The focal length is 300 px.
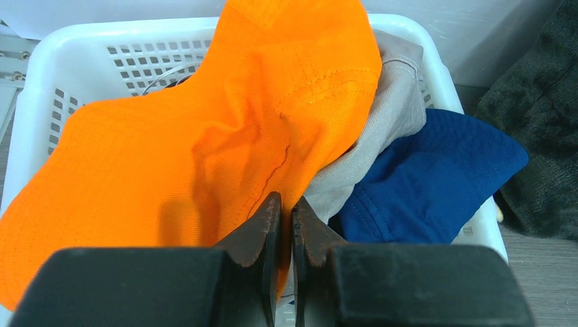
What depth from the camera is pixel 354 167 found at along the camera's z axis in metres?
0.162

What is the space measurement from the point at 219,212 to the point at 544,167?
30.0cm

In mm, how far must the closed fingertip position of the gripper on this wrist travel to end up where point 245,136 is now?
72

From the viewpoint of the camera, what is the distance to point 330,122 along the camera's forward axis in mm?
135

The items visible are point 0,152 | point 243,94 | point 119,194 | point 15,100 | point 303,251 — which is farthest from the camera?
point 15,100

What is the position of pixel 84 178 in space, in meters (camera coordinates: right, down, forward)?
(-0.122, 0.008, 0.175)

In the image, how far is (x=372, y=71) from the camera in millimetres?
147

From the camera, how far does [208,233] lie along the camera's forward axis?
0.195 metres

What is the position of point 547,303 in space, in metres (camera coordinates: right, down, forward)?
(0.281, 0.150, 0.317)

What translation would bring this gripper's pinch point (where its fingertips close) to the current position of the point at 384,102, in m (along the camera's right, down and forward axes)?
(0.062, -0.057, 0.035)

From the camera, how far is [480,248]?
3.6 centimetres

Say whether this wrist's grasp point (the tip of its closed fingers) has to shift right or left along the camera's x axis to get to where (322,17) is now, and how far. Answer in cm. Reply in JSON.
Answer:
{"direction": "right", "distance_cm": 2.1}

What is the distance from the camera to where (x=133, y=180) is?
18.5 centimetres

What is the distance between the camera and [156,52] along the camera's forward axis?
0.872 ft

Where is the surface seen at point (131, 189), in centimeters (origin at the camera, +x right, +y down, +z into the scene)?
(-9.8, 1.5, 18.2)

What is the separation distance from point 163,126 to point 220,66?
0.190 feet

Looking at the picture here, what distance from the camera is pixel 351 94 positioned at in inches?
5.54

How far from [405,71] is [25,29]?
43.0cm

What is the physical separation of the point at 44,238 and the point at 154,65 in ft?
0.595

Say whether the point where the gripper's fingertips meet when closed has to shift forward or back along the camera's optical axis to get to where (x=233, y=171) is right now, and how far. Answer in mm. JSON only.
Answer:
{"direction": "forward", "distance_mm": 52}

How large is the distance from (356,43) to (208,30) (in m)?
0.159

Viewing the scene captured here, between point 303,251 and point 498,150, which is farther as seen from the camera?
point 498,150

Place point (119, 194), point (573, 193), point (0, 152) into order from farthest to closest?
point (0, 152), point (573, 193), point (119, 194)

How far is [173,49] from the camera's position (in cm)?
26.8

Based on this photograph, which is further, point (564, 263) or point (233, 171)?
point (564, 263)

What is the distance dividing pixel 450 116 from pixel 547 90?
0.360ft

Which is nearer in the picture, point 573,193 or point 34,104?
point 34,104
